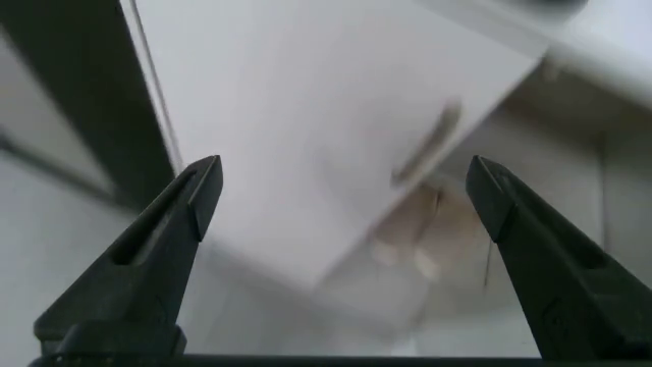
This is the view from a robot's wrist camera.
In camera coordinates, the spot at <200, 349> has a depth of 65.5 centimetres.
